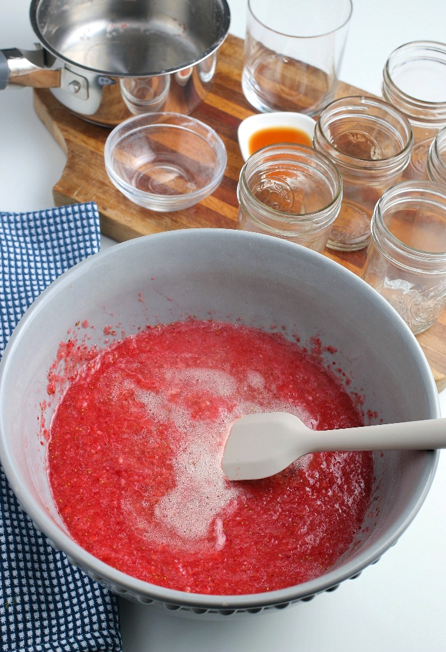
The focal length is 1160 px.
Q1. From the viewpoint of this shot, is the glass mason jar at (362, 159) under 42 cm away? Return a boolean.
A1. False

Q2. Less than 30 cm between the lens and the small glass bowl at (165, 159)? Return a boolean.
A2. False

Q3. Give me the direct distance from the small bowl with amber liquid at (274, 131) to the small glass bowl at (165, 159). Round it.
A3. 8 cm.

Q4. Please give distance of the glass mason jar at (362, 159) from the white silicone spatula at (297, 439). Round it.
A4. 22 cm.

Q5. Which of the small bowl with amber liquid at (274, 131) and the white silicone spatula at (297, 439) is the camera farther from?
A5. The small bowl with amber liquid.

